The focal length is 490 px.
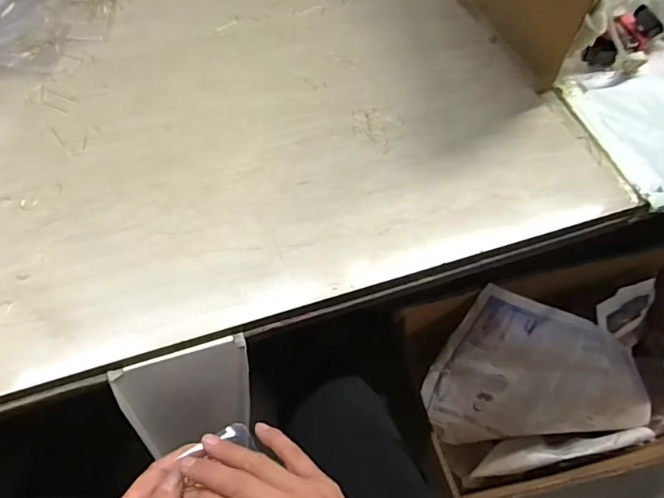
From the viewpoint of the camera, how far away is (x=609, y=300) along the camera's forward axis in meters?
0.915

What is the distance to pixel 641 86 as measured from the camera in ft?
2.093

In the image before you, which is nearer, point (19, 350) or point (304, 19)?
point (19, 350)

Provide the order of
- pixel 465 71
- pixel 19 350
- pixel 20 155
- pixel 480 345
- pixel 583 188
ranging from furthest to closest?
1. pixel 480 345
2. pixel 465 71
3. pixel 583 188
4. pixel 20 155
5. pixel 19 350

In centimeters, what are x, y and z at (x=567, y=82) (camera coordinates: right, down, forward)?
(27.8, -19.9, 61.2)

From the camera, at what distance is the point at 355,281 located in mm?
460

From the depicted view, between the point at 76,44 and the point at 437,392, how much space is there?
2.579 feet

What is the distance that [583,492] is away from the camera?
45.24 inches

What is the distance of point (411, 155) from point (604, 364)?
1.996 ft

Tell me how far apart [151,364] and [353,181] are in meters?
0.266

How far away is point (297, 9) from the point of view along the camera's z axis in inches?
25.45

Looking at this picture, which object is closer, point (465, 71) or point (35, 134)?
point (35, 134)

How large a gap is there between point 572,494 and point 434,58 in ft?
3.380

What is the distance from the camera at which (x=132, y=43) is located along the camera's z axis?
58.6cm

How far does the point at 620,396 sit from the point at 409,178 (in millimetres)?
674

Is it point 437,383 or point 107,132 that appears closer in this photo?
point 107,132

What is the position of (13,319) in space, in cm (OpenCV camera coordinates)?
(-27.8, 6.1, 40.5)

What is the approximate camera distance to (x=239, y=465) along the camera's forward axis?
34.1 centimetres

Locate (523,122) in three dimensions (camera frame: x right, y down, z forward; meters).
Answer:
(0.217, -0.146, 0.586)

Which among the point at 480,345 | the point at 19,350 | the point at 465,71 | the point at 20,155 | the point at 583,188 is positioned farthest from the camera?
the point at 480,345

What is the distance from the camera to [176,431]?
42.2cm

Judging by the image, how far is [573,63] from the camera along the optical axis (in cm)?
64.7

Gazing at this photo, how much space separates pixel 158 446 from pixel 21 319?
162mm
